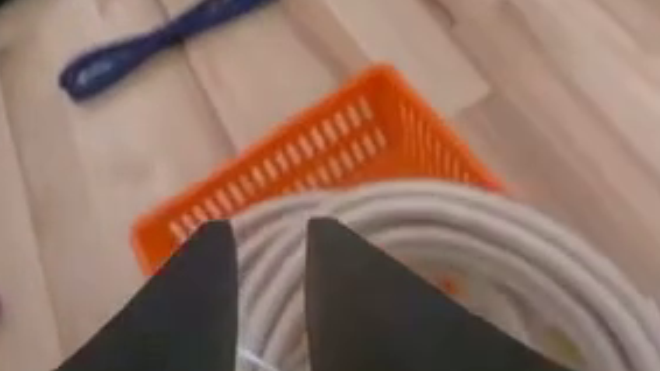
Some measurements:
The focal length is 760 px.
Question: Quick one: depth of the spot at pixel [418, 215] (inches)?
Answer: Somewhere near 8.9 inches.

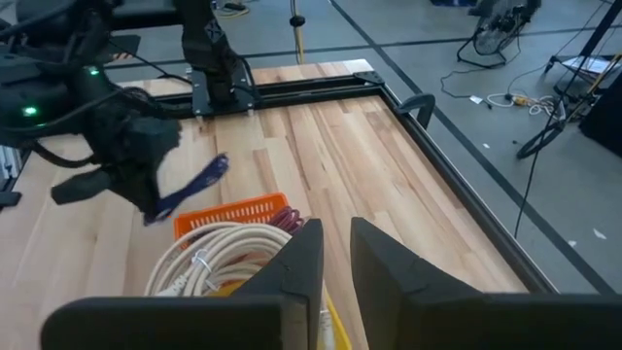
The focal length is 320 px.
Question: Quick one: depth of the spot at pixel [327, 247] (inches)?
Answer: Somewhere near 18.3 inches.

